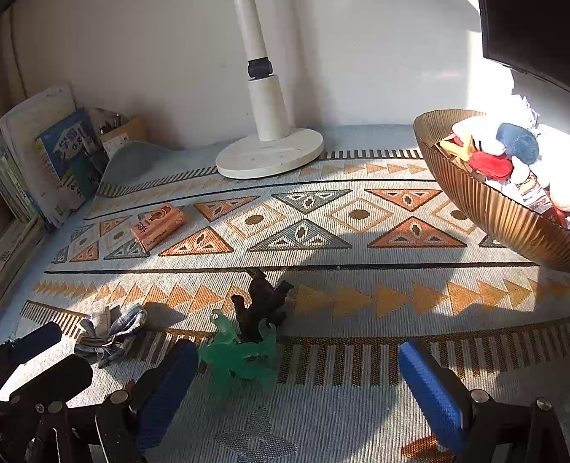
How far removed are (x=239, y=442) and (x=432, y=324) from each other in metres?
0.134

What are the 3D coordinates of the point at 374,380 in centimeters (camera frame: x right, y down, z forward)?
(4.9, 7.9, 11.8)

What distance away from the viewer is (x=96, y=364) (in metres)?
0.152

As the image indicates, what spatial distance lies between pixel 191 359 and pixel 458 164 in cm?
21.5

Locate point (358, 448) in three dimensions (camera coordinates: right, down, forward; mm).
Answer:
(36, 104, 90)

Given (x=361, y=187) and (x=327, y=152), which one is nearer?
(x=361, y=187)

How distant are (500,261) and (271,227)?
8.11 inches

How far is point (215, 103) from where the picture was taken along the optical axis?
1.407 feet

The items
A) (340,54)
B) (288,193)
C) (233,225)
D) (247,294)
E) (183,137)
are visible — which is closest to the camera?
(247,294)

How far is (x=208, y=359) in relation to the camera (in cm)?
13.2

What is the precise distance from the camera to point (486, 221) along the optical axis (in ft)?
0.456

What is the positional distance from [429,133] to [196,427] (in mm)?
330

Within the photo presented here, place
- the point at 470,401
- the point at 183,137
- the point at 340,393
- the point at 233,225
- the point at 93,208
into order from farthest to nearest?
1. the point at 183,137
2. the point at 93,208
3. the point at 233,225
4. the point at 340,393
5. the point at 470,401

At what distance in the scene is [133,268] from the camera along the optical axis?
23.7 cm

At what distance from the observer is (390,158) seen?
310 mm

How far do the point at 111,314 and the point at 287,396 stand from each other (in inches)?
7.05

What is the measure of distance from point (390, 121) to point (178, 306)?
1.380 ft

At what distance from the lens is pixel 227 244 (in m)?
0.233

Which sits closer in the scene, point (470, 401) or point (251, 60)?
point (470, 401)

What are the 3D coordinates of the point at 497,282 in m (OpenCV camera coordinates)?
(0.159, 0.032, 0.144)

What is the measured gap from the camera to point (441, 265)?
0.168 m

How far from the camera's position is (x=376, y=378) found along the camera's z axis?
119mm

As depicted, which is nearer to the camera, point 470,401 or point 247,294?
point 470,401
